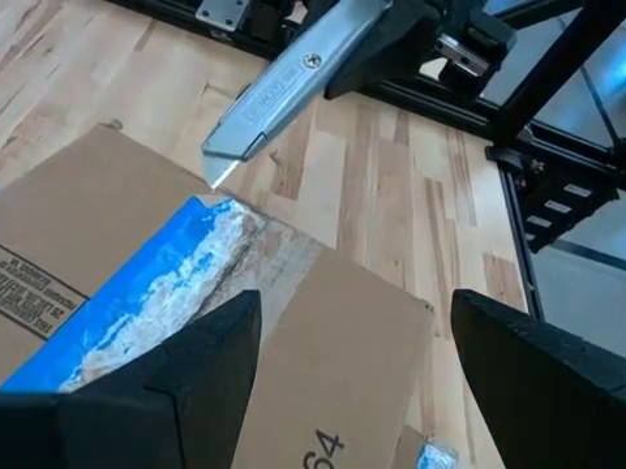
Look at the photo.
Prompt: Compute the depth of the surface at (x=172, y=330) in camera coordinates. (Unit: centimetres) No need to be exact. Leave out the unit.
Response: 18

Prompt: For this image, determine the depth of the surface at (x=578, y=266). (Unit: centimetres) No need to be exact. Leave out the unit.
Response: 203

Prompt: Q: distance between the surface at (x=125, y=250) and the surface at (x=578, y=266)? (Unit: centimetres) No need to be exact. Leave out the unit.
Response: 231

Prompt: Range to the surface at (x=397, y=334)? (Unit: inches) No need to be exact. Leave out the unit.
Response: 8

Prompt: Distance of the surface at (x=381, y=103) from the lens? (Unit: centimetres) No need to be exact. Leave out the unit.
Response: 59

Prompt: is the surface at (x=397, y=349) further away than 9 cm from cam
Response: Yes

